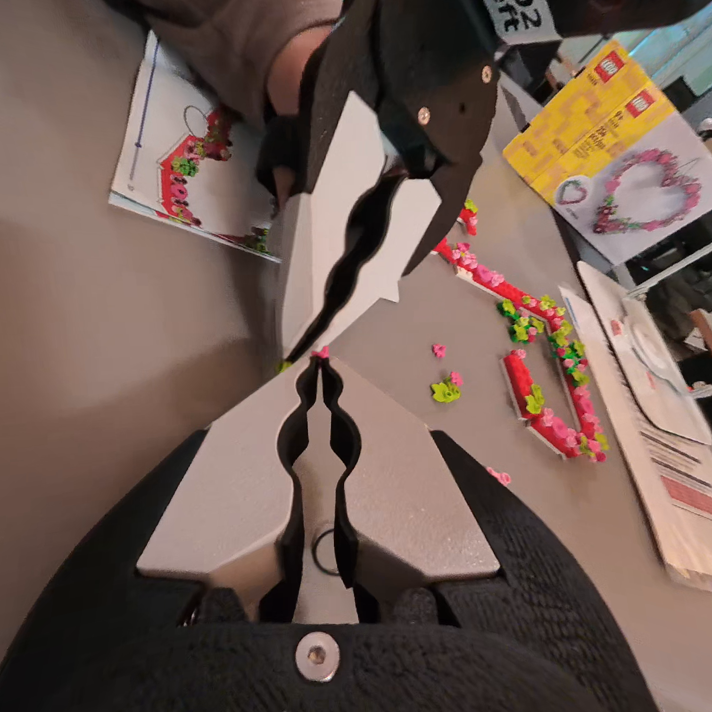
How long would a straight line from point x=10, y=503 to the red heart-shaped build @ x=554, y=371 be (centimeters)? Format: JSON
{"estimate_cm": 36.6}
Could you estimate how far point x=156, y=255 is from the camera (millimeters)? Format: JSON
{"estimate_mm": 172}
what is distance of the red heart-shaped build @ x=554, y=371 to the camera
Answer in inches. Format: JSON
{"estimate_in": 13.6}
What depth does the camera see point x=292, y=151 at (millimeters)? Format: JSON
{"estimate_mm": 167}
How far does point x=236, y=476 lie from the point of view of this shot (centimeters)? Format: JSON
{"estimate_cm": 7.9}
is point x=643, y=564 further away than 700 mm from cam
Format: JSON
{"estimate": false}
